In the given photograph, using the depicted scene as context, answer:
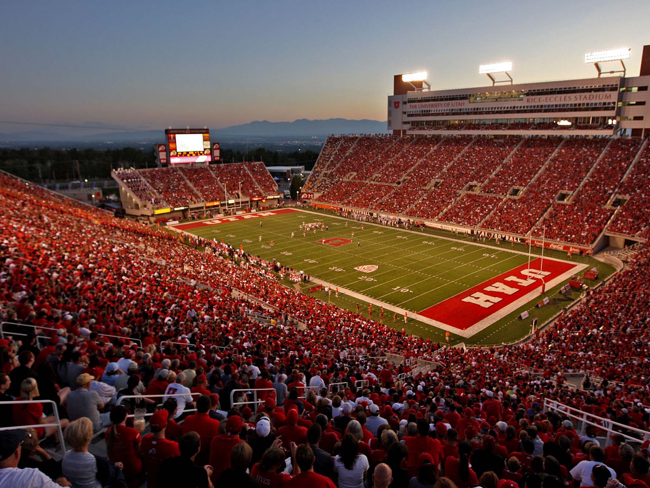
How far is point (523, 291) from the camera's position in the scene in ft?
92.7

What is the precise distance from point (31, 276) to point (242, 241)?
2941cm

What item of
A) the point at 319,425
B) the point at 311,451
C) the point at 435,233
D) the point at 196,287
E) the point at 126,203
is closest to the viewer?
the point at 311,451

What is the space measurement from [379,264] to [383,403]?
26094 mm

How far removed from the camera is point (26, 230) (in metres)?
20.0

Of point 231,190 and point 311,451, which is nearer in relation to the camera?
point 311,451

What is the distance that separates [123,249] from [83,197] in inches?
1752

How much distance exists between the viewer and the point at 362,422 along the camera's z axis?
6.18 m

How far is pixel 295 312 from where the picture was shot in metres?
21.5

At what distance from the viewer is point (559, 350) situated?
56.3 ft

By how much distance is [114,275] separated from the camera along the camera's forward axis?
53.6 ft

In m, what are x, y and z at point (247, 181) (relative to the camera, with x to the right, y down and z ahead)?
(-11.19, -9.09, 64.63)

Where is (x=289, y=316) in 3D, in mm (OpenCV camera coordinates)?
(-1652, 3375, 20770)

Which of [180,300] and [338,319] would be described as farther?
[338,319]

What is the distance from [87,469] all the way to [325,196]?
60090 millimetres

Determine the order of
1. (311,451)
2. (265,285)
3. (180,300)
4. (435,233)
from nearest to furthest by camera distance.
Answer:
(311,451) < (180,300) < (265,285) < (435,233)

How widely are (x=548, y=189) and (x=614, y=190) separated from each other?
593cm

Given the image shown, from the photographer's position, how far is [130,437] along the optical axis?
448 cm

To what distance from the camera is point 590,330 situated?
18228mm

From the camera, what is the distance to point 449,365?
637 inches

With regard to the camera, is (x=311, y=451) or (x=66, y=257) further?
(x=66, y=257)

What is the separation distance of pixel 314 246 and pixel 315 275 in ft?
28.4

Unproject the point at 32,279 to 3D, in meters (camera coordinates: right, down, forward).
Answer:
(-8.35, 1.01, 12.86)
